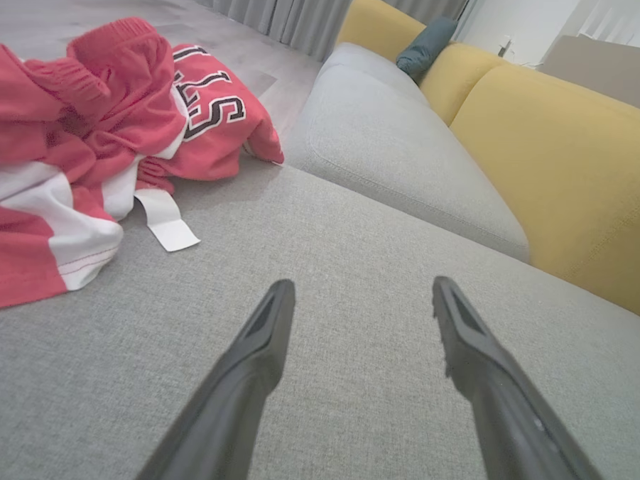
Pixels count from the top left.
Q1. What is the distance between the camera and pixel (385, 54)? Use m. Round it. Number only.
A1. 2.5

Q2. I want to know how far pixel (372, 15) is from the camera. Use m. Round it. Number only.
A2. 2.5

Q3. how far away is pixel (221, 249) from the camera in this shot
Use m. Round it. Number only.
A3. 0.3

Q4. closest to cam between pixel (571, 280) and pixel (503, 47)?
A4. pixel (571, 280)

Q5. Pixel (410, 103) — depth? Use m. Round it. Number only.
A5. 1.3

